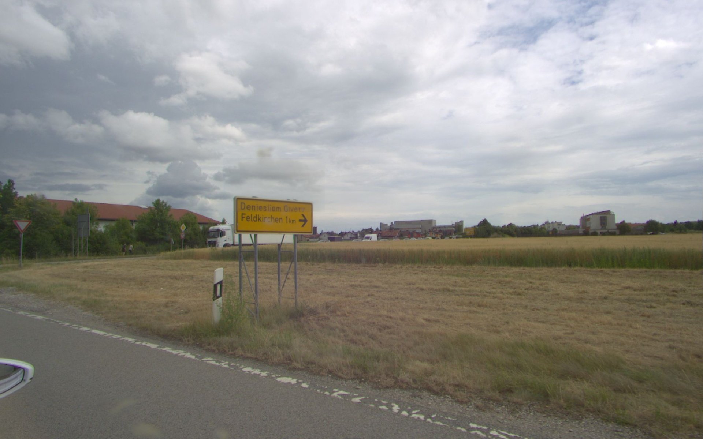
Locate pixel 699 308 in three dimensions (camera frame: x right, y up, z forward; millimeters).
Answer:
(7576, -1727, 7825)

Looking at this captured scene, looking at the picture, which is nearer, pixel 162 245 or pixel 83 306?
pixel 83 306

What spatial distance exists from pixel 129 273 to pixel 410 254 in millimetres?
14839

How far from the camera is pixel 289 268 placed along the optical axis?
1796 cm

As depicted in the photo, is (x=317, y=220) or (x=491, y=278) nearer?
(x=317, y=220)

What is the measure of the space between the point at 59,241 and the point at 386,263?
42.5m

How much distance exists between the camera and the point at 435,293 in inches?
406

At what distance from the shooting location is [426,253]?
818 inches

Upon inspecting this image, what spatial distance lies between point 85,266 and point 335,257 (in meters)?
14.9

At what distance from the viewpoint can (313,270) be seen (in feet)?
58.8

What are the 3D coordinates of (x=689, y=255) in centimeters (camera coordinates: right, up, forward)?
(1458, -121, 1553)

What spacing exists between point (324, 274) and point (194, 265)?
10577mm

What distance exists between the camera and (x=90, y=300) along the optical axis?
28.8 ft

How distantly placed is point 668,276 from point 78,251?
5406 cm

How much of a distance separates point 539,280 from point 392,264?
871cm

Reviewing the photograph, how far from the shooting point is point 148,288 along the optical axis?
11.9 m

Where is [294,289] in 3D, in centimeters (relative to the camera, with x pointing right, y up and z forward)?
(-185, -197, 1165)

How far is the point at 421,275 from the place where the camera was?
14.1m

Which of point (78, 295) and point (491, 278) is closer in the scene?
point (78, 295)

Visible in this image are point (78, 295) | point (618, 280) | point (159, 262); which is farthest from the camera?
point (159, 262)

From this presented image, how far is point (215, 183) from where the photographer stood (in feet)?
21.5

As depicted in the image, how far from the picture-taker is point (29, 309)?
7945mm

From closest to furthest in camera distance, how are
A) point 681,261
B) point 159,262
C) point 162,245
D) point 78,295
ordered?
1. point 78,295
2. point 681,261
3. point 159,262
4. point 162,245
